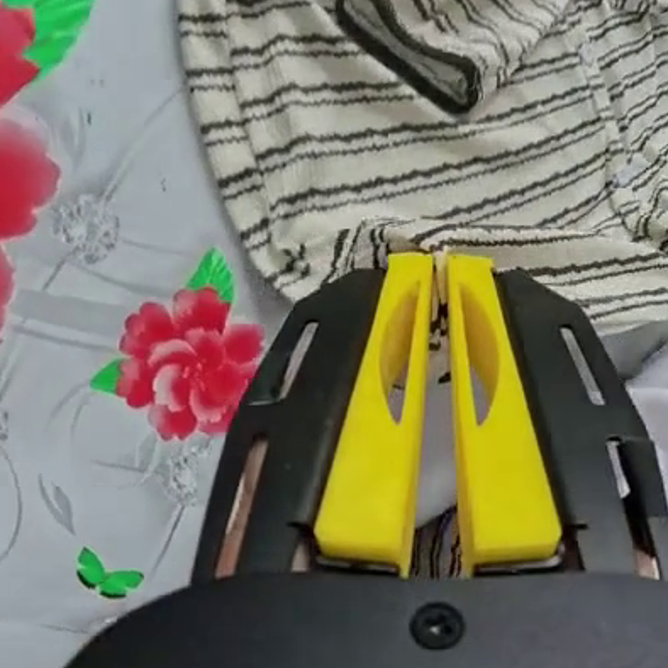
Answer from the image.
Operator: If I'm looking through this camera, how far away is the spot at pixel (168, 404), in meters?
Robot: 0.23 m
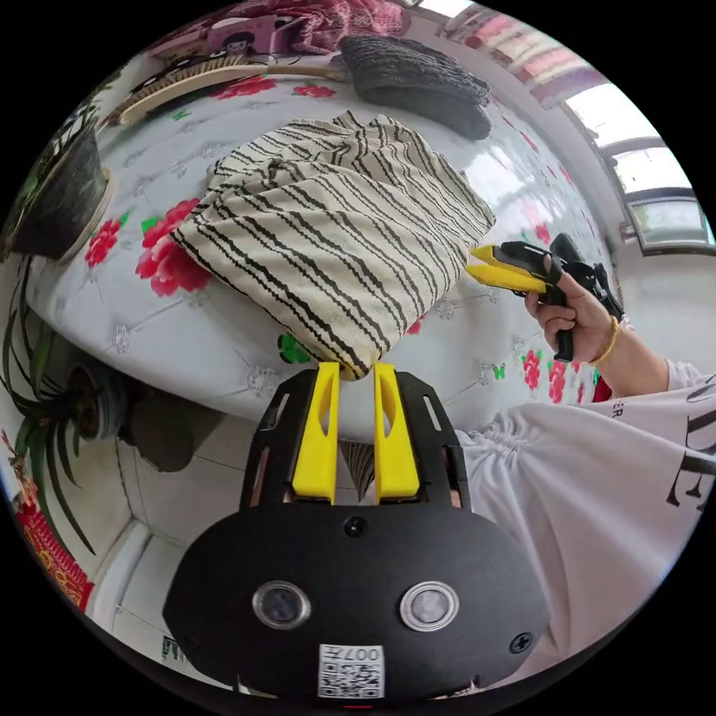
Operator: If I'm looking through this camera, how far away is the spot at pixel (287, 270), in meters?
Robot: 0.13 m
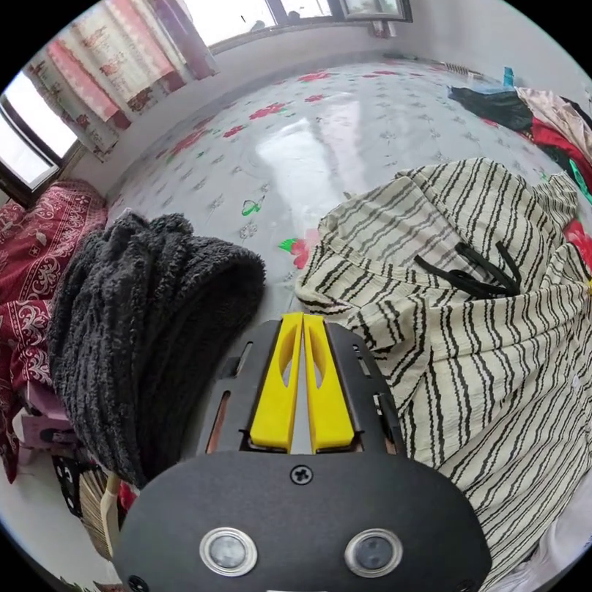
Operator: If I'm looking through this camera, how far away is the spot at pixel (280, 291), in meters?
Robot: 0.24 m
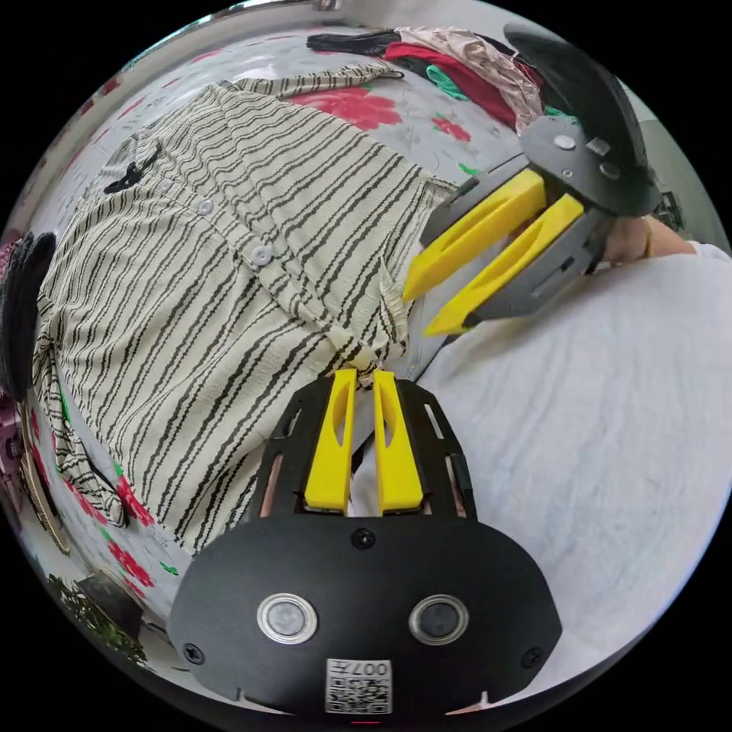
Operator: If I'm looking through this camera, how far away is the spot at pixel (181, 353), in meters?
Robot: 0.10 m
